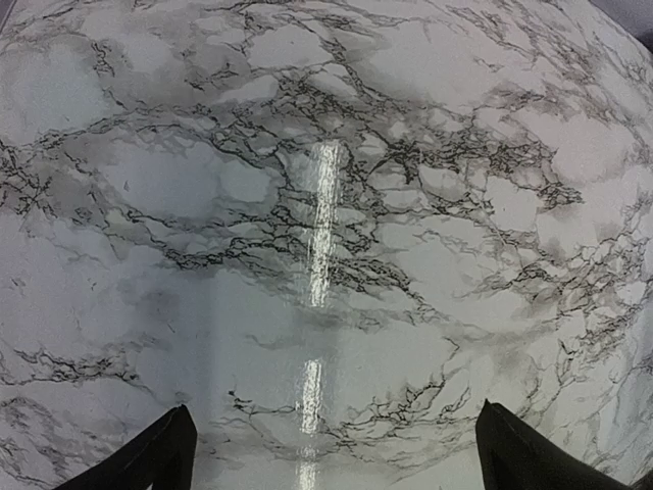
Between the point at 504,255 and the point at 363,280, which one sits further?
the point at 504,255

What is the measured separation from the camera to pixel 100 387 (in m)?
0.178

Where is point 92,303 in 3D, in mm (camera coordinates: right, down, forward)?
(-152, 33, 180)

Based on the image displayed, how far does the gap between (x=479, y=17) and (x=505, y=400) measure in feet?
1.114

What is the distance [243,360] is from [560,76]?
389mm

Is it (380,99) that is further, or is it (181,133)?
(380,99)

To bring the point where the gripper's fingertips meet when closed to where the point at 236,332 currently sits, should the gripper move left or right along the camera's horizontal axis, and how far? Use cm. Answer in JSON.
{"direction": "left", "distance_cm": 5.9}

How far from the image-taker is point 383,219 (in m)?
0.221

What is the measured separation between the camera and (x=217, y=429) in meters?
0.193

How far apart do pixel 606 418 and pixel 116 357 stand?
471mm

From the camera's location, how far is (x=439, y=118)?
0.766 ft

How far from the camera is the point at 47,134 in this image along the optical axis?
0.173 meters

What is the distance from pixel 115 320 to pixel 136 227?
6.0 cm

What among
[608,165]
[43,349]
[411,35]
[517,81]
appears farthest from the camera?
[608,165]

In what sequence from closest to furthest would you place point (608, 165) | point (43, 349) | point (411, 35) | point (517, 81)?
point (43, 349), point (411, 35), point (517, 81), point (608, 165)

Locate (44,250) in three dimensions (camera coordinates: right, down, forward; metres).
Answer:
(-0.191, -0.001, 0.173)

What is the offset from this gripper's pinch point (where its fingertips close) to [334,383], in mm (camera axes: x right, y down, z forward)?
(0, 31, 117)

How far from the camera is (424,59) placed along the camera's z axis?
0.768 feet

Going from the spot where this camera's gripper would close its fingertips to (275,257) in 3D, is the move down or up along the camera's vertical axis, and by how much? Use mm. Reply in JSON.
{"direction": "up", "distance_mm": 50}

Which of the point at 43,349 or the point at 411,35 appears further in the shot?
the point at 411,35

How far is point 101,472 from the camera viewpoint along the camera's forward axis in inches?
2.12

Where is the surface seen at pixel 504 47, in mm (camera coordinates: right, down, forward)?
(160, -190, 255)

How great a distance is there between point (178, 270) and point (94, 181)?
0.273ft

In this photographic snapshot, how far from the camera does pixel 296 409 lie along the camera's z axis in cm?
20.4

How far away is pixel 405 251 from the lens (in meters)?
0.223

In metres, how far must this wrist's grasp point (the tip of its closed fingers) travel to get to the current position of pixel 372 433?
0.144

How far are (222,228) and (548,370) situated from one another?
0.286m
